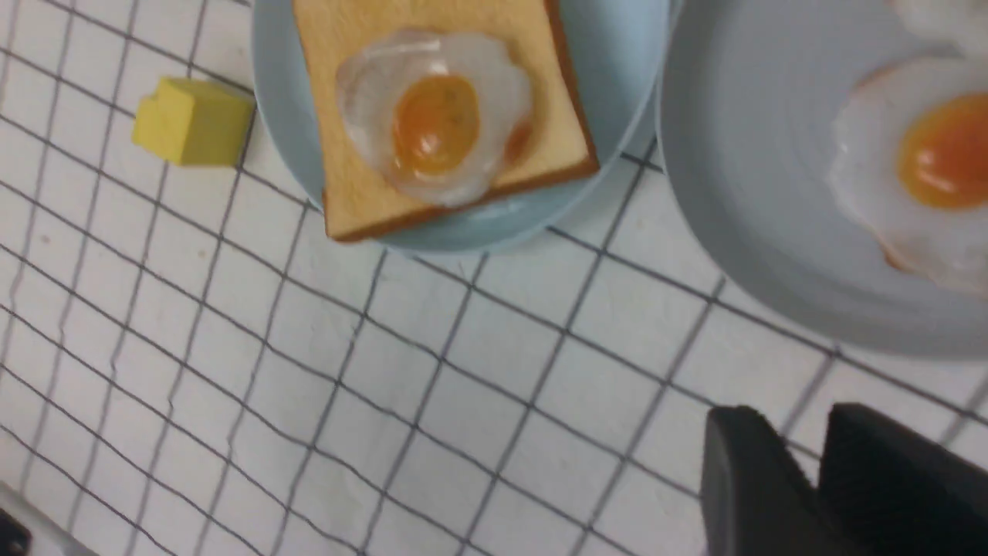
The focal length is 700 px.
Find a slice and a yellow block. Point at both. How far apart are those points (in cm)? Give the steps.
Slice: pixel (341, 24), depth ≈ 29.3 cm
Yellow block: pixel (194, 116), depth ≈ 32.3 cm
Gap across the image ≈ 8.1 cm
Depth gap = 32.3 - 29.3 = 3.0 cm
Straight-line distance = sqrt(gap across the image^2 + depth gap^2) = sqrt(8.1^2 + 3.0^2) = 8.6 cm
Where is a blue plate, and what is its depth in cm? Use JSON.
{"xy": [615, 28], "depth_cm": 26.4}
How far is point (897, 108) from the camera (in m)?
0.228
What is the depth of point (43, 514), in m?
0.463
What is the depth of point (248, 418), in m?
0.381
